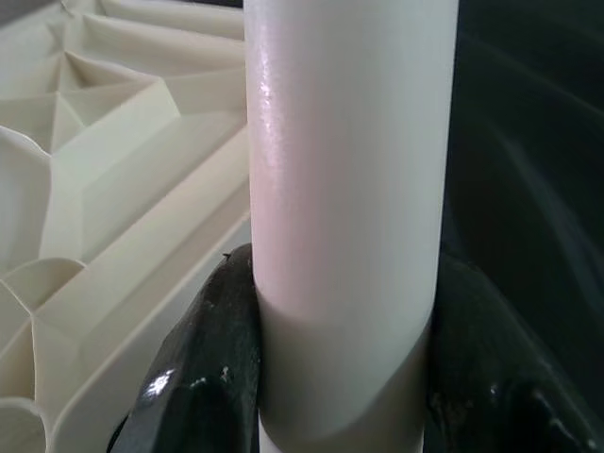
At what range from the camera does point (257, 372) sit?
0.069 meters

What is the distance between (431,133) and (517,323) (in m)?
0.034

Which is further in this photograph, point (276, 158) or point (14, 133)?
point (14, 133)

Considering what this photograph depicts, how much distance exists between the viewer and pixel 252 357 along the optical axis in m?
0.066

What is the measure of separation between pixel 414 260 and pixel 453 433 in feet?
0.093

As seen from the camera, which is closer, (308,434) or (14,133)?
(308,434)

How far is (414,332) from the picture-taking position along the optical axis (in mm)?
66

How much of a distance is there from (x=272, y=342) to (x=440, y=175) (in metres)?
0.042

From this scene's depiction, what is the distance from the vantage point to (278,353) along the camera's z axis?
6.9 cm

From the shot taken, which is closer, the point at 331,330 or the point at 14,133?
the point at 331,330

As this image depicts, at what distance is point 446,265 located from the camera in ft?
0.240

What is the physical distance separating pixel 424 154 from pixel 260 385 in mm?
55

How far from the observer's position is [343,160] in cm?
5.8

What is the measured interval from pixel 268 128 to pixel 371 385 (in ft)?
0.155

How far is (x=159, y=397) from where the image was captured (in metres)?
0.056

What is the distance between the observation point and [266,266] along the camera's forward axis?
2.63 inches

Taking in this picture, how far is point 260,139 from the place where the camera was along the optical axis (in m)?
0.065

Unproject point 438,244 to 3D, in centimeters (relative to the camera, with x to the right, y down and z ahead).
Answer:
(2.4, 0.4, 6.8)

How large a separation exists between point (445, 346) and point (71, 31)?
41.0 cm

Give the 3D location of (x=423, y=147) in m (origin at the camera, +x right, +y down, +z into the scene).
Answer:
(0.019, -0.012, 0.061)

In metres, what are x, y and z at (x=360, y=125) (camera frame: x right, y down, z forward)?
(0.009, -0.014, 0.057)
